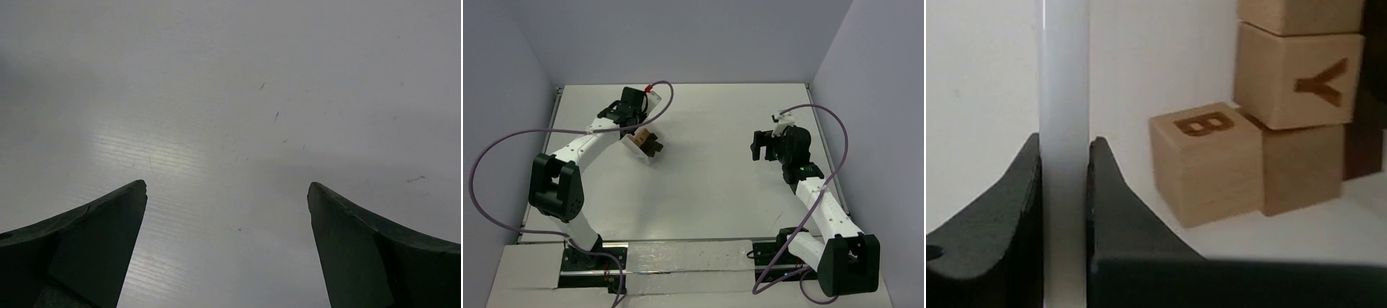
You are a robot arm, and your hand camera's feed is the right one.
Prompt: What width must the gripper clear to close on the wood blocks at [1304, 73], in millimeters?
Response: 41

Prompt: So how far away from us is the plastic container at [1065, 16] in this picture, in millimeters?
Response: 108

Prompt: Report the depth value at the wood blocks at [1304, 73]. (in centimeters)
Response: 18.9

